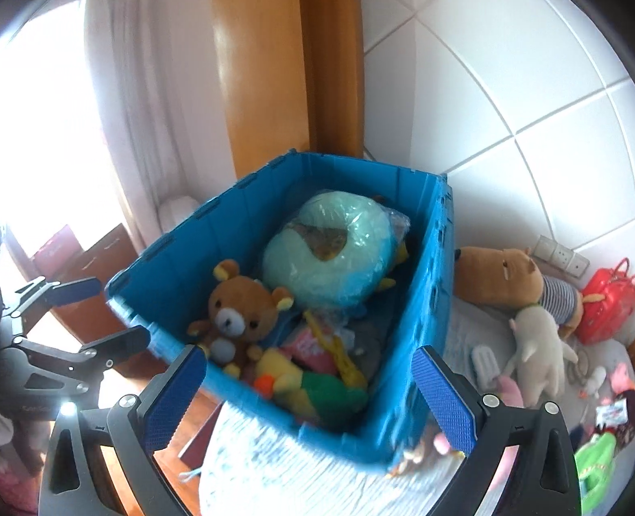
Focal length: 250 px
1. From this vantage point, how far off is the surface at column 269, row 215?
57.4 cm.
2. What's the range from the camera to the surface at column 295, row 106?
56.7 cm.
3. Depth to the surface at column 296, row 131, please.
61.5 cm.
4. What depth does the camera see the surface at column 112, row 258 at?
96.6 cm.
